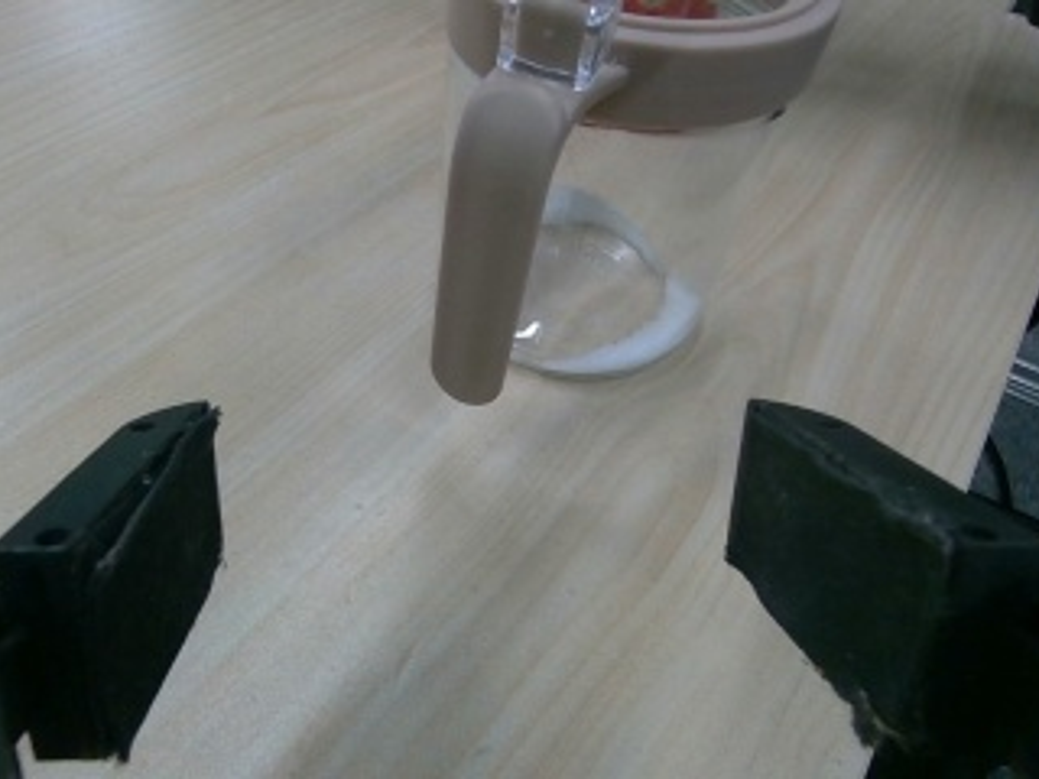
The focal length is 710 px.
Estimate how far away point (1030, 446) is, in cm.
81.7
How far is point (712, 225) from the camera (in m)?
0.169
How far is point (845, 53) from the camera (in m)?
0.333
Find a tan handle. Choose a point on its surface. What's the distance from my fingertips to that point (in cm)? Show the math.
Where the fingertips would meet: pixel (482, 436), depth ≈ 11.4 cm
Tan handle: pixel (524, 108), depth ≈ 11.7 cm
Ahead = object depth - fingertip depth = 11.7 - 11.4 = 0.3 cm
Right of the fingertips ≈ 0.7 cm
Down from the fingertips ≈ -5.4 cm
Total distance = √(ahead² + right² + down²) = √(0.3² + 0.7² + (-5.4)²) = 5.5 cm
